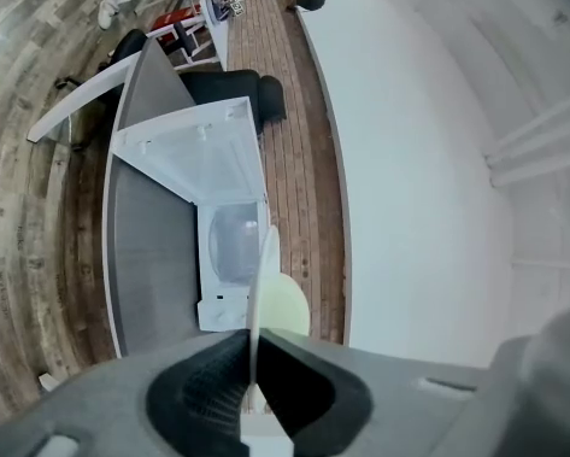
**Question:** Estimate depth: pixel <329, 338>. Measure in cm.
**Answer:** 102.0

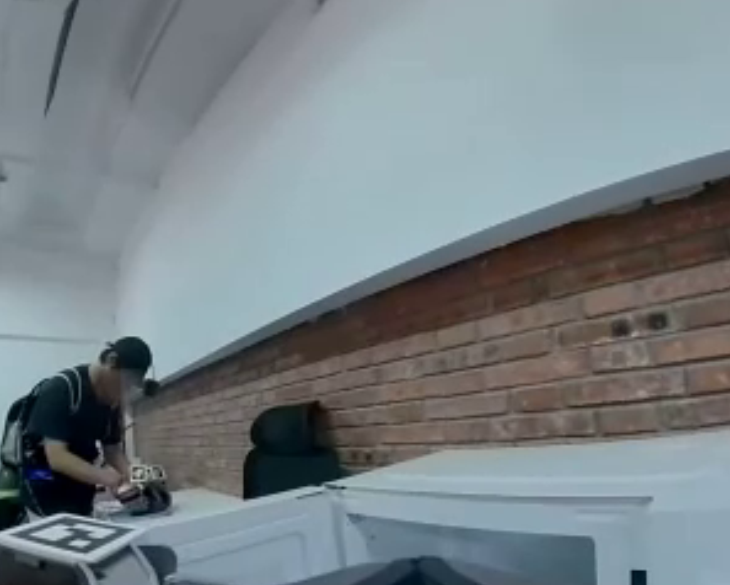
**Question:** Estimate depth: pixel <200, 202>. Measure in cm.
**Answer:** 208.5

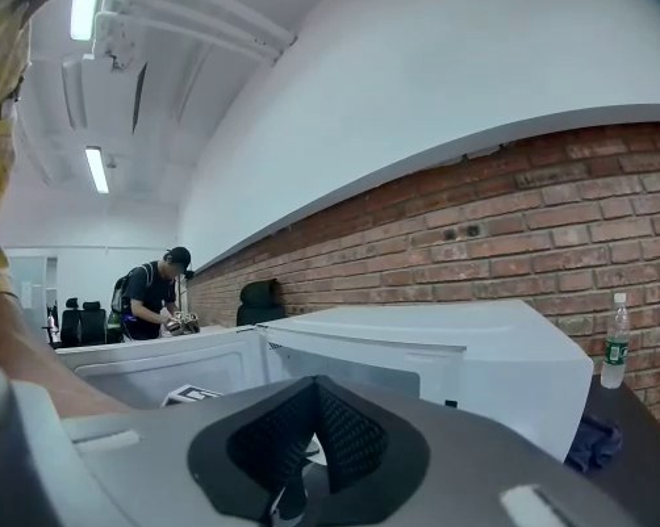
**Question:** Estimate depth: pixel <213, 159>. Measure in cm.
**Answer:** 191.8

